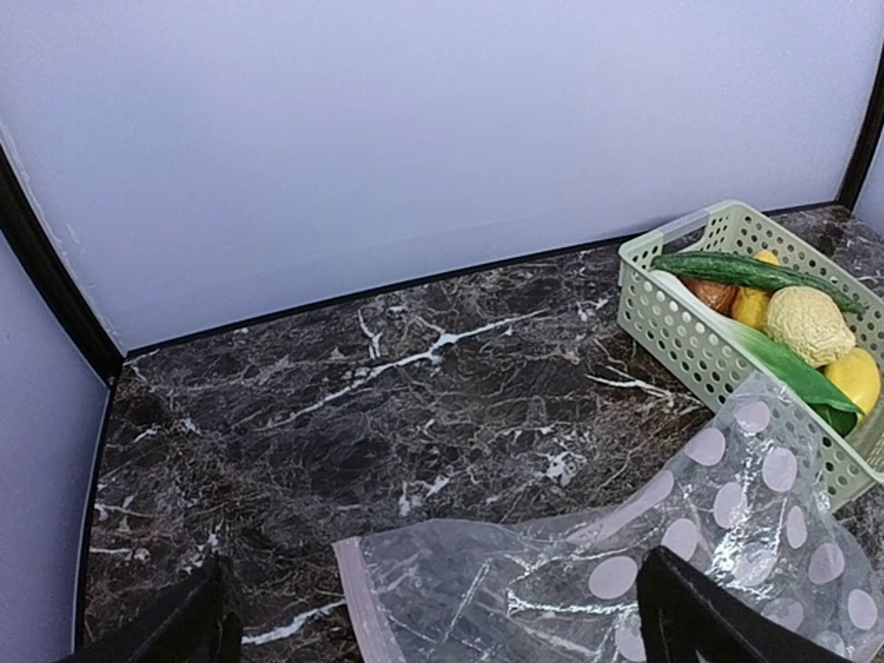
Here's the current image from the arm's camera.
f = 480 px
Q: Does the left side of the frame lie nearer to the long green vegetable at (723, 268) than the right side does?
A: no
Q: If this photo were cut into a left photo and a right photo, which one, left or right, would the long green vegetable at (723, 268) mostly fit into?
A: right
